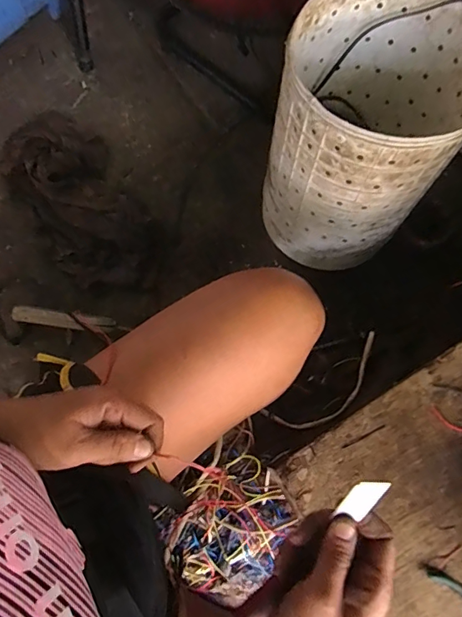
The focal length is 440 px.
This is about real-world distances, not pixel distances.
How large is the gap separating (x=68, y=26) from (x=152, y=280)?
650 millimetres

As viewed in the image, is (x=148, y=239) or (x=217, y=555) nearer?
(x=217, y=555)

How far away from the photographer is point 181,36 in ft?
3.392

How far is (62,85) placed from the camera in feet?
3.197

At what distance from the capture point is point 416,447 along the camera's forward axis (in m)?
0.470

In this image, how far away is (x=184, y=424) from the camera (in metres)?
0.467

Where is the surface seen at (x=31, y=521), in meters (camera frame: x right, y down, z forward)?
(-0.111, 0.118, 0.240)

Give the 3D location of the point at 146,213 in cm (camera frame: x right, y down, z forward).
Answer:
(-16.0, -17.7, 83.8)

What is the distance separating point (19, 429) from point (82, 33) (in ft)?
3.075

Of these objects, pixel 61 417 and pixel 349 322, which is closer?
pixel 61 417

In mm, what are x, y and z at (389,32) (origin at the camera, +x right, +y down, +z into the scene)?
(223, -388, 641)

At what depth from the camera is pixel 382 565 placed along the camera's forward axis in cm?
29.1

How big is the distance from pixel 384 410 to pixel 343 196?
28.6 centimetres

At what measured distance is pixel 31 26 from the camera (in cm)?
98.7

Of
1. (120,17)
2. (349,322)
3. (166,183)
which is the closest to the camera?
(349,322)

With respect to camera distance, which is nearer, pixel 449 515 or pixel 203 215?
pixel 449 515

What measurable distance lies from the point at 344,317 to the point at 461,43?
44.3 centimetres

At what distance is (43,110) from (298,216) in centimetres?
62.7

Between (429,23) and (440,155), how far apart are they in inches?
8.72

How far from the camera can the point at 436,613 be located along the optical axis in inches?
16.90

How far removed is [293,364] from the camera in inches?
19.24

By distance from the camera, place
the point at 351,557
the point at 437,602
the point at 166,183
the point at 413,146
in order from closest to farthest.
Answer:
the point at 351,557 < the point at 437,602 < the point at 413,146 < the point at 166,183

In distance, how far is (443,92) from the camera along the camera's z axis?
0.656 m
